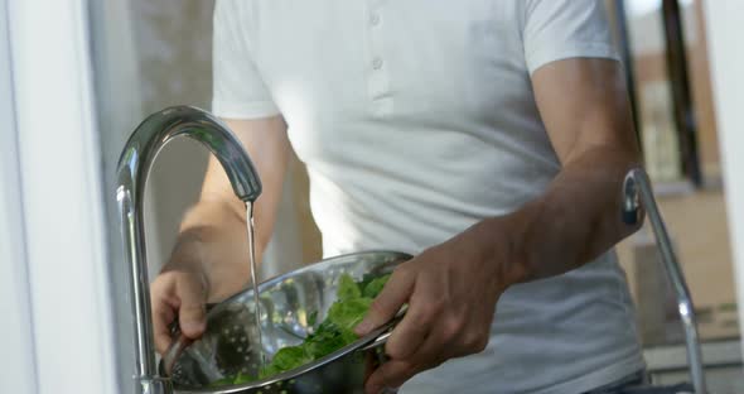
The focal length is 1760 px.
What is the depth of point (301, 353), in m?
1.78
